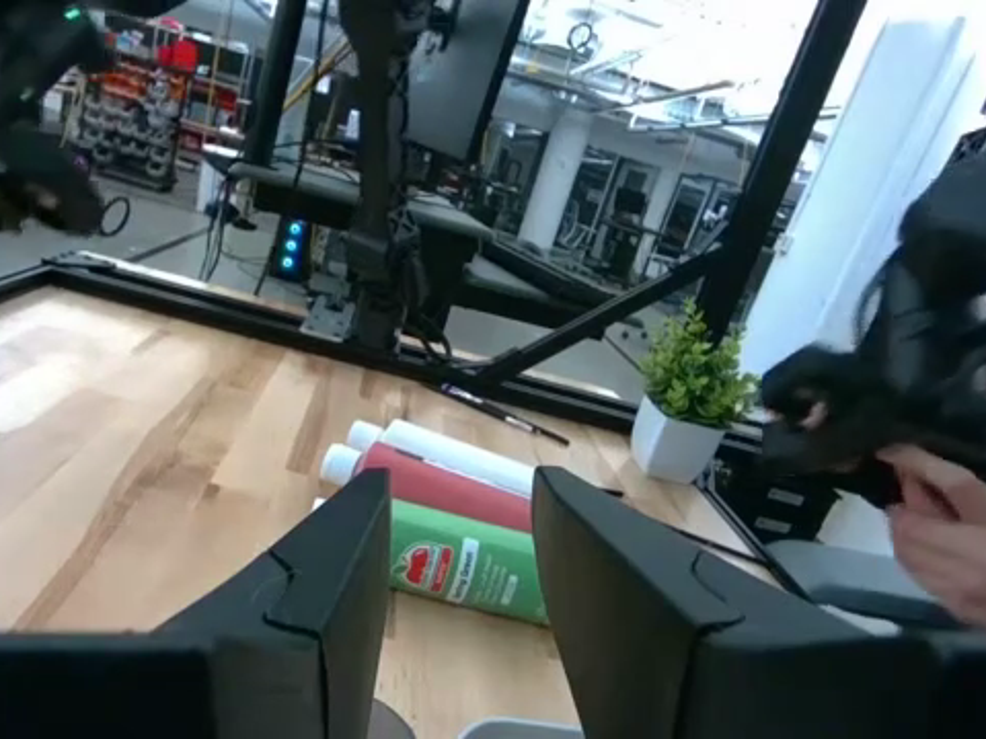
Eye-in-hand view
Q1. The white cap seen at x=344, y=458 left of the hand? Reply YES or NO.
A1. YES

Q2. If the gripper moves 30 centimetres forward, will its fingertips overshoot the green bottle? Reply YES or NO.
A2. YES

